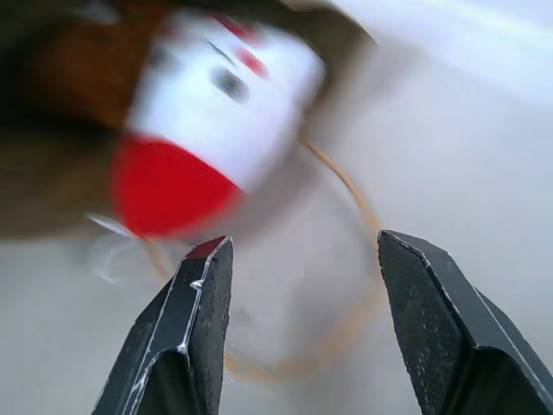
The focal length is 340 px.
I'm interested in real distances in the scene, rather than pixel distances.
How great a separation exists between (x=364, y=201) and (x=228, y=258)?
0.070 m

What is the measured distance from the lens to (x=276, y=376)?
0.115 metres

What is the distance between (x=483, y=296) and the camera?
6.6cm

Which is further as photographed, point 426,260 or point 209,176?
point 209,176

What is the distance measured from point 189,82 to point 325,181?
74 mm

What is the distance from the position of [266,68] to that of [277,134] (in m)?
0.025

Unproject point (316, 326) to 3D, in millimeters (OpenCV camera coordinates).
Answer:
(16, 43, 123)

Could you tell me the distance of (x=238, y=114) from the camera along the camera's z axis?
12.5cm

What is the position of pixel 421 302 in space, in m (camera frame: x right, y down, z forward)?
(0.033, 0.021, 0.074)

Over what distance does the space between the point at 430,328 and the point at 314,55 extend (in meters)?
0.118

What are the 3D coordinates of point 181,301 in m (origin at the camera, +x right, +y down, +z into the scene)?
(-0.018, 0.019, 0.068)

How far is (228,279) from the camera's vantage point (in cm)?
11.1

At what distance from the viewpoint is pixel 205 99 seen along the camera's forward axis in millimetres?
122

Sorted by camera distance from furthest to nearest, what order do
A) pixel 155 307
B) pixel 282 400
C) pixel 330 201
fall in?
pixel 330 201 → pixel 282 400 → pixel 155 307

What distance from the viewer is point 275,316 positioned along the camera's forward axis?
0.422 feet

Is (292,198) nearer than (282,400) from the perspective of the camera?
No

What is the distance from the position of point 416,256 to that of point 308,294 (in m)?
0.062

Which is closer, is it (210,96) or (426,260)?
(426,260)

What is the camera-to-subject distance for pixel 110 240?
0.155 metres

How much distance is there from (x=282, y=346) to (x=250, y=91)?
9.4 cm

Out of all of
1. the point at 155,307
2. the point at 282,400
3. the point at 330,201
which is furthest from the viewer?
the point at 330,201

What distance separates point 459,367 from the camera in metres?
0.061

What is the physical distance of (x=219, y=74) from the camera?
0.123 m
